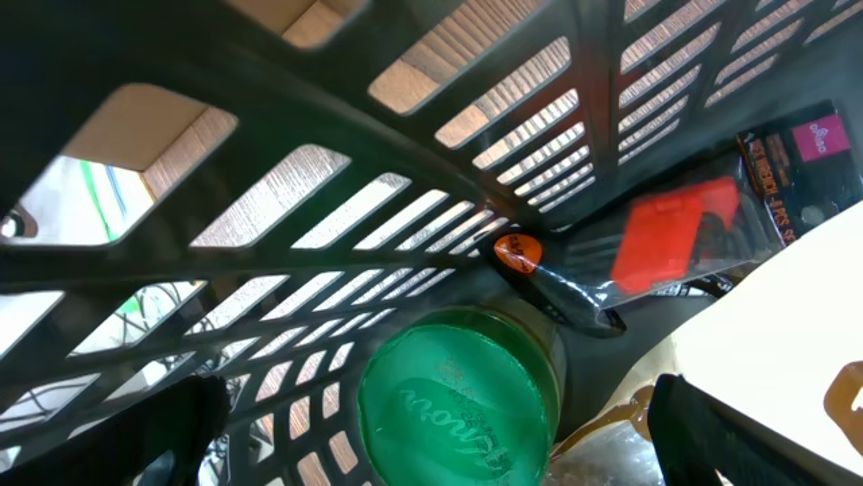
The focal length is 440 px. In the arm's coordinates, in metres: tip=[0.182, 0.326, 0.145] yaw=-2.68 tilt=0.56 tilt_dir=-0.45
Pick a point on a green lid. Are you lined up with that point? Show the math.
Green lid: at (460, 409)
Spot straight below the gripper: (477, 353)
Error right in the image ≈ -0.005 m
Error up in the image ≈ -0.019 m
Image right, in the arm's axes = (cos(yaw), sin(yaw)) = (cos(-2.68), sin(-2.68)) = (-0.895, -0.445)
Image up, in the arm's axes = (-sin(yaw), cos(yaw)) = (0.445, -0.895)
Move = error right × image right + error up × image up = -0.005 × (-0.895, -0.445) + (-0.019) × (0.445, -0.895) = (-0.004, 0.019) m
Goal = tip + move = (0.182, 0.326) + (-0.004, 0.019) = (0.178, 0.345) m
Length of the move = √((-0.004)² + 0.019²) = 0.019 m
Lined up (within 0.02 m)? 0.019 < 0.02, so yes
